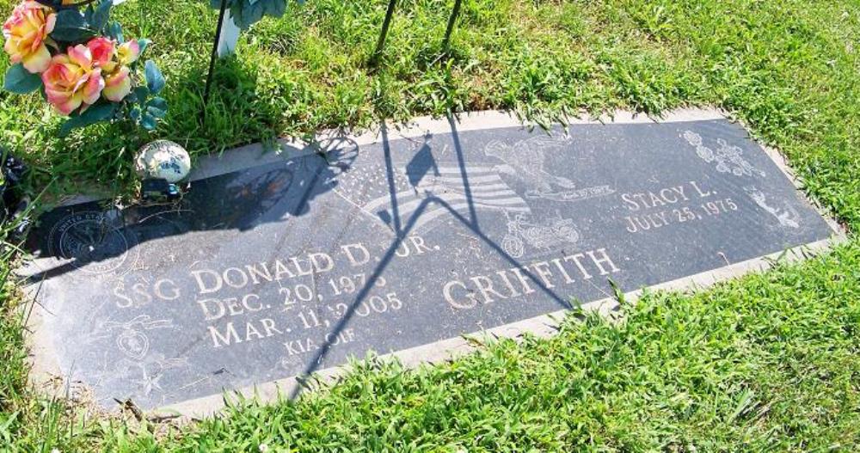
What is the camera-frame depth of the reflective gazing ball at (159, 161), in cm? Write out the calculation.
Edges: (134, 161), (191, 161)
True size parallel to the image plane ≈ 20.6 cm
Size in pixels = 191 - 134 = 57 px
Focal length ≈ 780 px
Depth = focal length × true size / size in pixels = 780 × 20.6 / 57 = 281.9 cm
